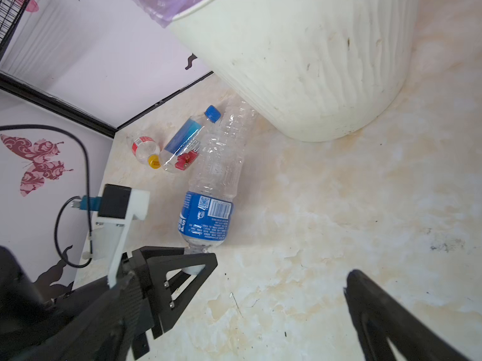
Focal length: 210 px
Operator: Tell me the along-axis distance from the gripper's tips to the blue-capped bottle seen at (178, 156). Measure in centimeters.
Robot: About 35.6 cm
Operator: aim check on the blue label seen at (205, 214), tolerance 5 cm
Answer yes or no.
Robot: No
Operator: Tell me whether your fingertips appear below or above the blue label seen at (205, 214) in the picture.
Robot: Below
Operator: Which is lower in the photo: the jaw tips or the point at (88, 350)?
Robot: The point at (88, 350)
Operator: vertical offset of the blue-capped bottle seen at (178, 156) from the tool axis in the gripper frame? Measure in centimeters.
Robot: Down: 10.4 cm
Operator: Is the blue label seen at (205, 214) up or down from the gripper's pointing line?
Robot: Down
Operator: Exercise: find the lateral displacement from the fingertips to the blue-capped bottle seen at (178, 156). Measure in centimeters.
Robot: Left: 14.4 cm
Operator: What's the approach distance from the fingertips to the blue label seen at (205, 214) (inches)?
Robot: About 5.3 in
